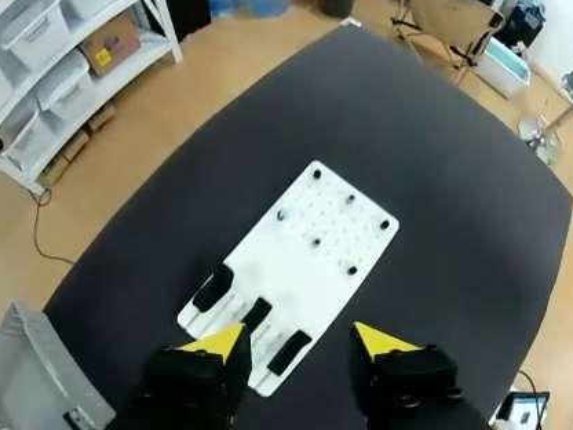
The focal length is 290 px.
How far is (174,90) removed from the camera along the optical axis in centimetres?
143.6

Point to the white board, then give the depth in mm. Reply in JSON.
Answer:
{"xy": [314, 239], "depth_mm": 388}

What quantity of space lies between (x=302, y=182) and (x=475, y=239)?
0.290 metres

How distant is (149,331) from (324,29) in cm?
189.4

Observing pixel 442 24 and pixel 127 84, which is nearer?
pixel 442 24

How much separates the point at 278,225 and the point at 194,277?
13.6cm

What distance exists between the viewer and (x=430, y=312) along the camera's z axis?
35.8 centimetres

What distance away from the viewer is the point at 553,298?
0.977m

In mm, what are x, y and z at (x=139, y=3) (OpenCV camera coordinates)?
(-982, -1368, 1338)

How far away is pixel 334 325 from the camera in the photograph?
355 mm

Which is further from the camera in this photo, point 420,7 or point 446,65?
point 446,65

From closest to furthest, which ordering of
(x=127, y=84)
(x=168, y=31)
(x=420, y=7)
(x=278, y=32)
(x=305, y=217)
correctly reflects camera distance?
(x=305, y=217)
(x=420, y=7)
(x=168, y=31)
(x=127, y=84)
(x=278, y=32)

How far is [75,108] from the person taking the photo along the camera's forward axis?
3.719 ft

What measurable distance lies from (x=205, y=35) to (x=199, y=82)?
1.531ft

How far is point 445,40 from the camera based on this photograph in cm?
120.2

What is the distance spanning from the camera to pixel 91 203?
1.230 meters

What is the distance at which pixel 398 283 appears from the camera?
1.224 ft

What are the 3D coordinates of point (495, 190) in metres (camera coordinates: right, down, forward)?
(0.368, -0.046, 0.421)

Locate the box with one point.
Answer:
[11,383]
